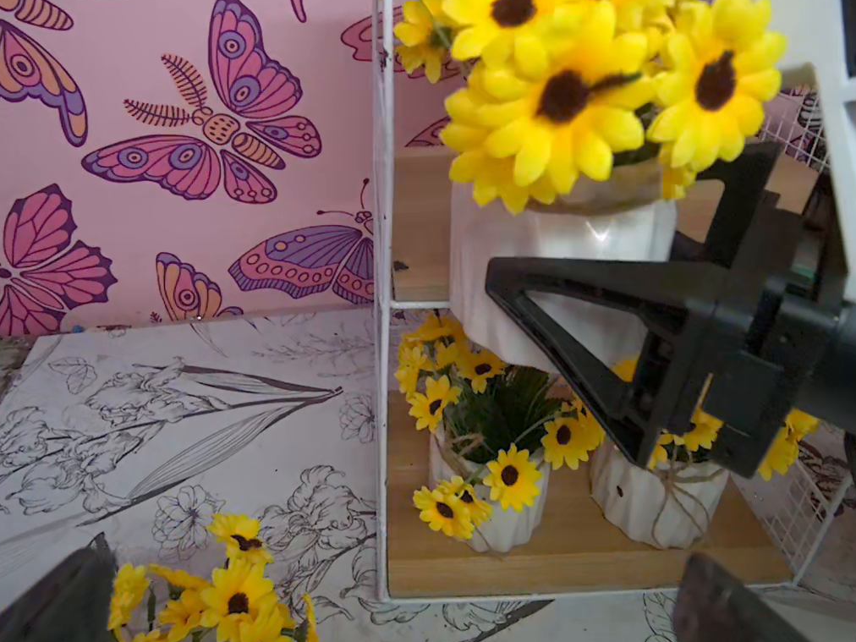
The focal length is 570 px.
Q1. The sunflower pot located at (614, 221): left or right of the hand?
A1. right

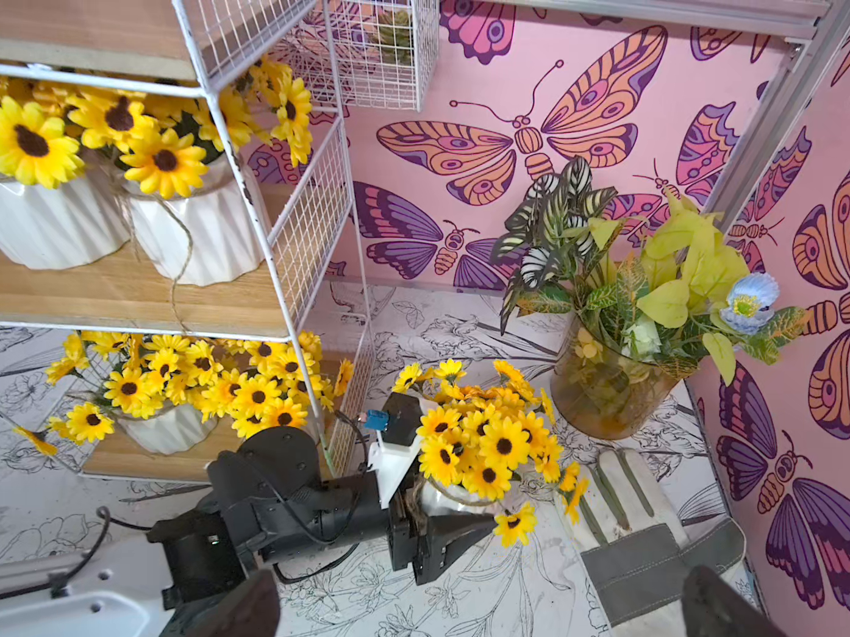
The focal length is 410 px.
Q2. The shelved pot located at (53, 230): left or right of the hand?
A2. left

